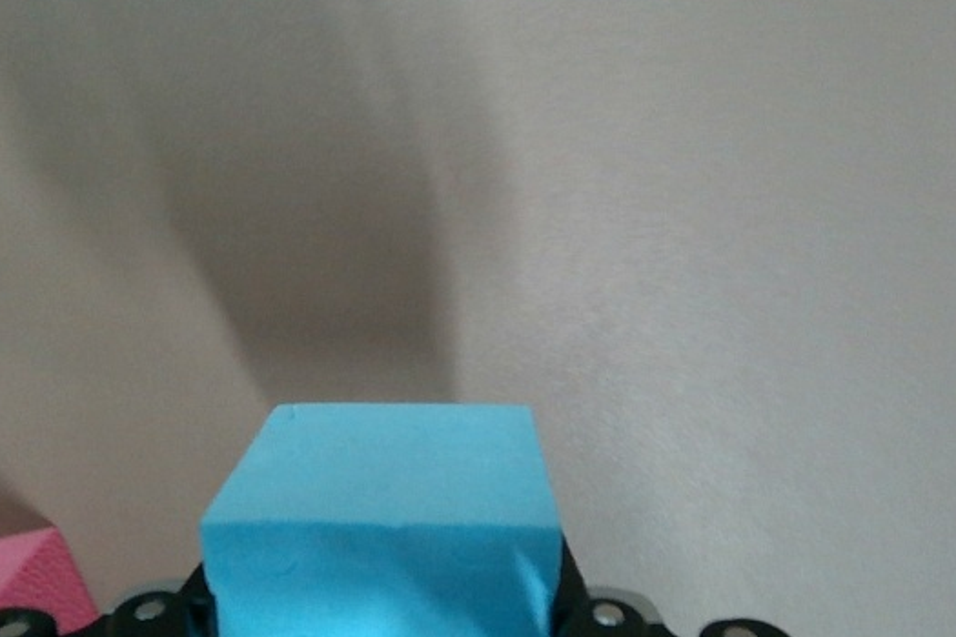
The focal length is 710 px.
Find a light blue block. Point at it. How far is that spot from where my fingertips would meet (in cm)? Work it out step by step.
Where the fingertips would meet: pixel (398, 567), depth ≈ 16.4 cm
Light blue block: pixel (383, 539), depth ≈ 11.6 cm
Ahead = object depth − fingertip depth = 11.6 − 16.4 = -4.8 cm
Right of the fingertips ≈ 0.1 cm
Down from the fingertips ≈ -2.3 cm
Total distance = √(ahead² + right² + down²) = √((-4.8)² + 0.1² + (-2.3)²) = 5.3 cm
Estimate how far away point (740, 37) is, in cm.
20.5
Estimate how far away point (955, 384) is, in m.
0.234
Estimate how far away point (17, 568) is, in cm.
24.2
